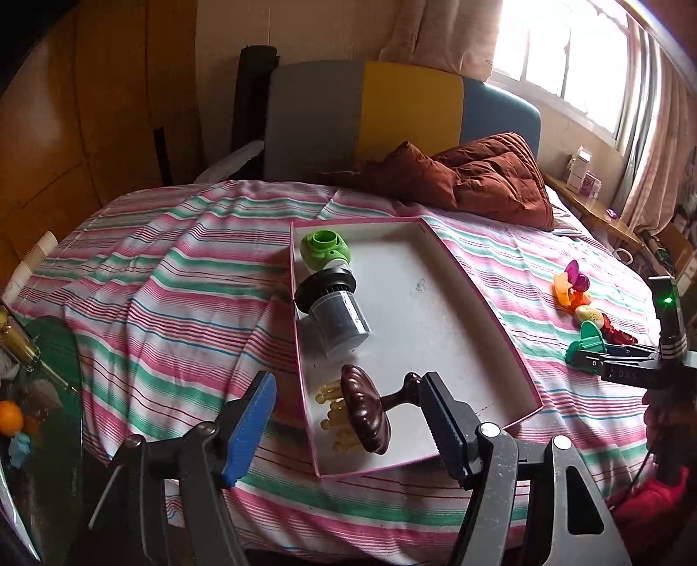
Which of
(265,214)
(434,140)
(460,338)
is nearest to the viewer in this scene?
(460,338)

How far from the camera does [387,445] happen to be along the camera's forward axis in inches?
5.91

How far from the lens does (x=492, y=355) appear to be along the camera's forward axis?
0.235 m

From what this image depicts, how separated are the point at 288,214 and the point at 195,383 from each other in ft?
0.978

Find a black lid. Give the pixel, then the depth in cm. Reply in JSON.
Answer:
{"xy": [324, 284], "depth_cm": 22.5}

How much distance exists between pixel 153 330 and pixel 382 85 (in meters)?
1.025

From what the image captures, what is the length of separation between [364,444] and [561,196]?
1310mm

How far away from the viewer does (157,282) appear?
0.942 ft

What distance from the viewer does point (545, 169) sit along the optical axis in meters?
1.004

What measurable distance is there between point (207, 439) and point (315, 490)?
0.416 feet

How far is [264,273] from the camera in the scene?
31.5cm

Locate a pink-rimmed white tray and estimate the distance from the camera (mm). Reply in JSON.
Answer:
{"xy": [440, 344], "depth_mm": 247}

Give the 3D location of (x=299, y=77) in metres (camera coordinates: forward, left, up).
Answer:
(0.741, 0.178, 0.877)

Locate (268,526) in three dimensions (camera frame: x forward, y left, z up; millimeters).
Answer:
(135, 55, -157)

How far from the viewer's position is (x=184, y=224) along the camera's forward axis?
397 mm

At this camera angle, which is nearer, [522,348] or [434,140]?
[522,348]

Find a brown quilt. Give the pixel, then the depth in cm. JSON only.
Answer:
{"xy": [471, 179], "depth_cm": 45.5}

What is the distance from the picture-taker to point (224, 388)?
207 mm

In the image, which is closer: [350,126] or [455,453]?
[455,453]

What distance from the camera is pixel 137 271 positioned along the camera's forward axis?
1.031 feet
